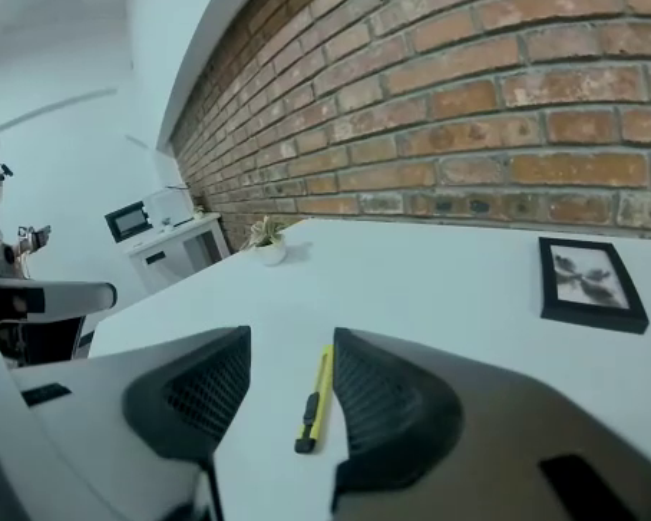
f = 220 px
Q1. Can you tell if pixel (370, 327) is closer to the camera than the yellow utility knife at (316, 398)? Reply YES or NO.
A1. NO

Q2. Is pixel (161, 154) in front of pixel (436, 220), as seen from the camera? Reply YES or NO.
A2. NO

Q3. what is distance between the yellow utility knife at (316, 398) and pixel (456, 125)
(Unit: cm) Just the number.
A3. 40.8

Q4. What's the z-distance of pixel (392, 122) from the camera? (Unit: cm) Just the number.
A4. 35.1

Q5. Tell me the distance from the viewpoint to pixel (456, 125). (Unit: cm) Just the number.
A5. 28.7

